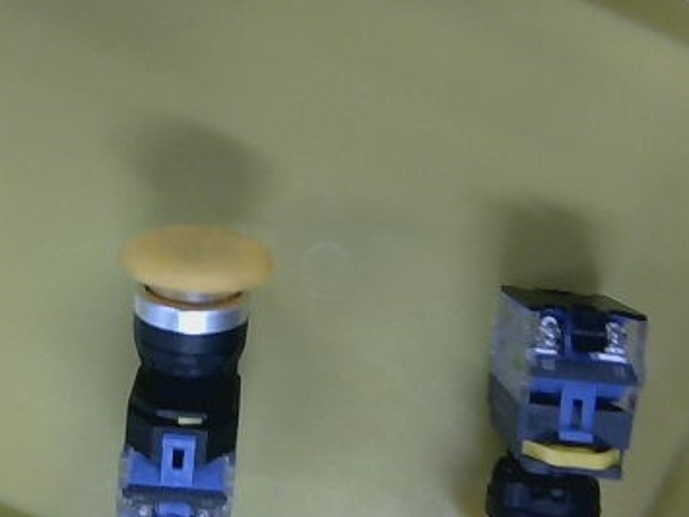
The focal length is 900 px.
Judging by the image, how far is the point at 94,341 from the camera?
25.2 centimetres

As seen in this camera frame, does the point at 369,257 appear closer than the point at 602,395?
No

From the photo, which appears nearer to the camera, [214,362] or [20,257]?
[214,362]

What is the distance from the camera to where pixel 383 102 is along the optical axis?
245 mm

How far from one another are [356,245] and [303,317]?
0.083 ft

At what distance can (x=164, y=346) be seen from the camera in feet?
0.710

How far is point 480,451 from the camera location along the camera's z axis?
0.860 feet

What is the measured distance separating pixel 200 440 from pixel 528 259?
0.337 ft

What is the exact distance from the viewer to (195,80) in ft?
0.792

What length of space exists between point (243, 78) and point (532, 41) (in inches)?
3.10

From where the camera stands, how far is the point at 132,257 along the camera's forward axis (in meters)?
0.219

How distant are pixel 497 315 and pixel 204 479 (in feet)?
0.301

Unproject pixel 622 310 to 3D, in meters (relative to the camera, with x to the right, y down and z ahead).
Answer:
(0.067, 0.012, 0.226)

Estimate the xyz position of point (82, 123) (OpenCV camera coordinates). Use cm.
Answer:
(-7.2, -3.7, 24.2)

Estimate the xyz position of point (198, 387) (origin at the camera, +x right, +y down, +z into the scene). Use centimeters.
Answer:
(-3.6, 3.2, 21.9)

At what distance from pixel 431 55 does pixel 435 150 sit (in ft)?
0.085

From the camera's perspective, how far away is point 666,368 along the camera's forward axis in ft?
0.856

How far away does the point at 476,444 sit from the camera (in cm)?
26.2

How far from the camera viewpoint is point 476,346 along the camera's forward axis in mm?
258

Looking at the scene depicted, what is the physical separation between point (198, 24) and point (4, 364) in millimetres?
111
